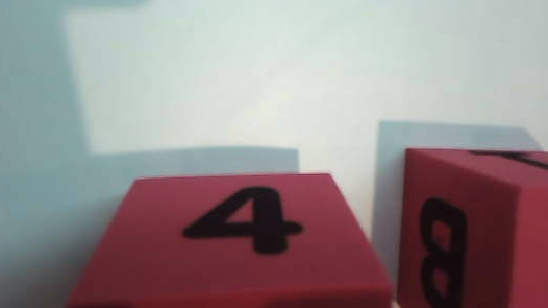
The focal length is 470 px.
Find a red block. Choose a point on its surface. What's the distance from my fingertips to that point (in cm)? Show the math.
Where the fingertips would meet: pixel (239, 292), depth ≈ 9.5 cm
Red block: pixel (206, 263), depth ≈ 8.0 cm
Forward = object depth - fingertip depth = 8.0 - 9.5 = -1.5 cm
Right of the fingertips ≈ -0.4 cm
Down from the fingertips ≈ -1.1 cm
Distance = √(forward² + right² + down²) = √((-1.5)² + (-0.4)² + (-1.1)²) = 1.9 cm
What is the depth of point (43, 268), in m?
0.128
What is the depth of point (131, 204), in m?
0.105
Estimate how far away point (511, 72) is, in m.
0.155
